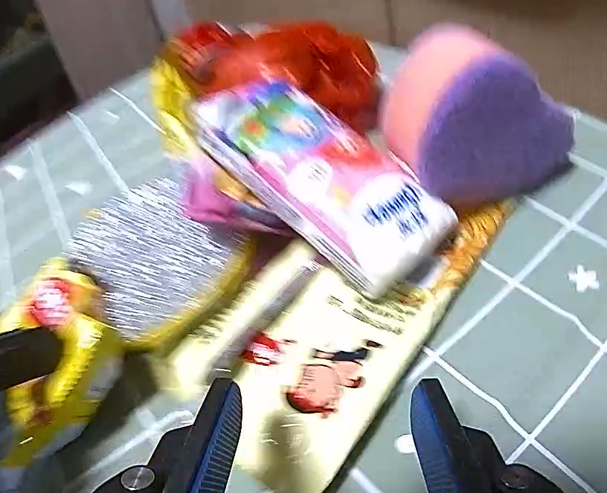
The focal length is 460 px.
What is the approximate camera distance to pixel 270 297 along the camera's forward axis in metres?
0.178

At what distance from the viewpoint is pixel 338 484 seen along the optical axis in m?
0.132

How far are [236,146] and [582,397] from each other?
16.4 centimetres

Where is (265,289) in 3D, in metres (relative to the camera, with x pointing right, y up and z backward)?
(-0.015, -0.017, -0.182)

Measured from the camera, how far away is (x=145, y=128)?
13.52 inches

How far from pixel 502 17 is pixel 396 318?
0.244m

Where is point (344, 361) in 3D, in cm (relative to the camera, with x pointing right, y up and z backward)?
(1.4, -3.9, -15.4)

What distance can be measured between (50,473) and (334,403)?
0.399 ft

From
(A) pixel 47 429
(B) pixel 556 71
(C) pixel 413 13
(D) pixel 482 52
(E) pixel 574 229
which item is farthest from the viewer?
(C) pixel 413 13

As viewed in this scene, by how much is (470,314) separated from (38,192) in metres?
0.316

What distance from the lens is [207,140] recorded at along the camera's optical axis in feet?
0.623

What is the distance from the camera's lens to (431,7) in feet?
1.060

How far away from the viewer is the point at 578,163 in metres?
0.216

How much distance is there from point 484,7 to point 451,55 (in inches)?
6.42

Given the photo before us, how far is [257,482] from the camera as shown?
13.7 centimetres

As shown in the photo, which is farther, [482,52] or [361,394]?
[482,52]

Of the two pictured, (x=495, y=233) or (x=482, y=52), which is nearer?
(x=482, y=52)

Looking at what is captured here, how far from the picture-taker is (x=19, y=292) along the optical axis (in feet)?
0.766

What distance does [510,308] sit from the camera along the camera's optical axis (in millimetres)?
165

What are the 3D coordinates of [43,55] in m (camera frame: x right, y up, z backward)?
(-0.689, 0.512, -0.993)

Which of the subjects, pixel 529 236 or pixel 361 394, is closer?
pixel 361 394

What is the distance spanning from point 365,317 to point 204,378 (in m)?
0.063

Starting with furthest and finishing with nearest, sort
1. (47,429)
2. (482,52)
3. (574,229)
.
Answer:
(574,229), (482,52), (47,429)
